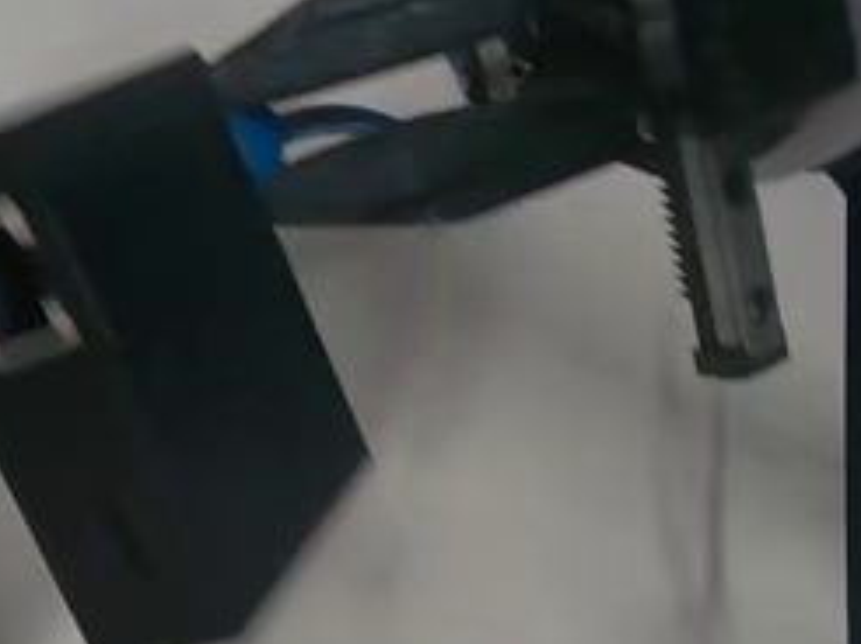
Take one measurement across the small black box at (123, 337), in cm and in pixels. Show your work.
Real size ≈ 5.4 cm
Endpoints: (31, 117), (244, 627)
Size in pixels = √((244 - 31)² + (627 - 117)²) = 553 px
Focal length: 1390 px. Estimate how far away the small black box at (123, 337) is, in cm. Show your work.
Distance from the camera = focal length · real size / size in pixels = 1390 · 5.4 / 553 = 13.6 cm
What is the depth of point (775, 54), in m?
0.18
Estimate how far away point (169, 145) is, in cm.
13.7
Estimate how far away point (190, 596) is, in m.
0.14
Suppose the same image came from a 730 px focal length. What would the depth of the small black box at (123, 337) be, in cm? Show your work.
Distance from the camera = focal length · real size / size in pixels = 730 · 5.4 / 553 = 7.1 cm
